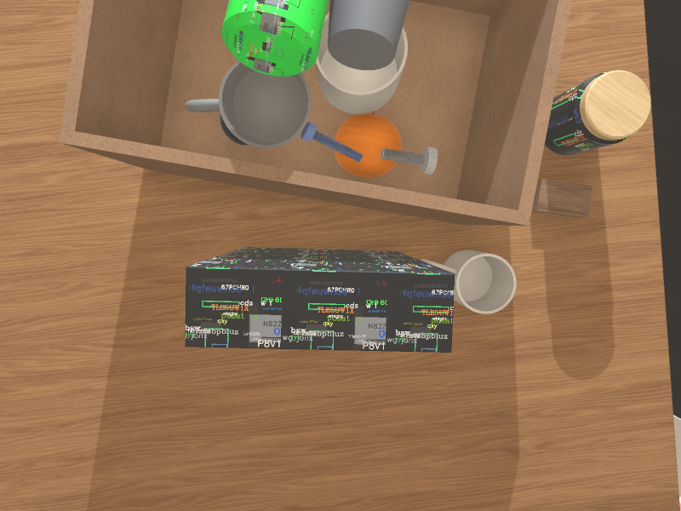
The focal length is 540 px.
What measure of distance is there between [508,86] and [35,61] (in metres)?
0.533

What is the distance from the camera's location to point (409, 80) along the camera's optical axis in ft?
2.123

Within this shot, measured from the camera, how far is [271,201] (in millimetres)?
653

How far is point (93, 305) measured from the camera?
653mm

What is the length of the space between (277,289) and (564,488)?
0.532 metres

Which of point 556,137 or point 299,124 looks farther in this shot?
point 556,137

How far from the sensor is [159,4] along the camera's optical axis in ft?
1.841

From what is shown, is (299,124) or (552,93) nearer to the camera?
(552,93)

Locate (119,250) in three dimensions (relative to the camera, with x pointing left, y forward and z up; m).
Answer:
(0.264, 0.650, 0.006)

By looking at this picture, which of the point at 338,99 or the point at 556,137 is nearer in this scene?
the point at 338,99

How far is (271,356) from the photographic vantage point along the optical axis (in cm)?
66.4

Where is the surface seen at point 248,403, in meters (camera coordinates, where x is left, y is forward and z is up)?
(0.113, 0.667, -0.181)

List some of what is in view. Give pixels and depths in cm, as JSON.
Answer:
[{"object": "bolt", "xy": [423, 159], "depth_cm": 57.7}, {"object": "block", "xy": [562, 198], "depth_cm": 64.4}, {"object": "mug", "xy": [480, 280], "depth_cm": 66.4}]

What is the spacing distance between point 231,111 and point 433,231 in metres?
0.279

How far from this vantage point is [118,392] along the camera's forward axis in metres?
0.660

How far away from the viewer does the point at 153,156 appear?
1.409ft

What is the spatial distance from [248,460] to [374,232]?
0.321m

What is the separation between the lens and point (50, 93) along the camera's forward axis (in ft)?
2.088
